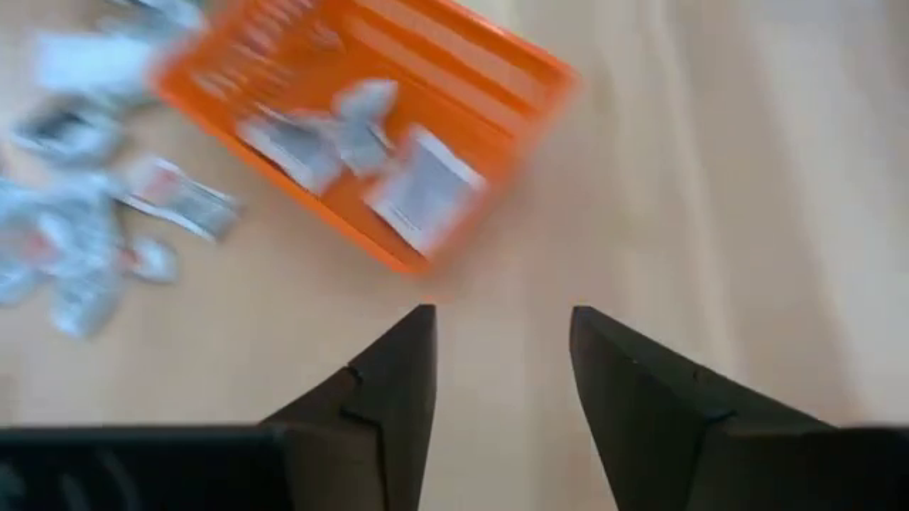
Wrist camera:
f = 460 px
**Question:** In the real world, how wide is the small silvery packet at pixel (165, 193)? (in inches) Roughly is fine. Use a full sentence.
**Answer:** A gripper closing on the small silvery packet at pixel (165, 193) needs an opening of about 1 inch.

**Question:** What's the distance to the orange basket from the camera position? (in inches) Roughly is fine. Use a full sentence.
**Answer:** In this image, the depth of the orange basket is roughly 10 inches.

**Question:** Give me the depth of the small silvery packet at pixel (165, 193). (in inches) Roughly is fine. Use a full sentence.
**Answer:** The small silvery packet at pixel (165, 193) is at a depth of 10 inches.

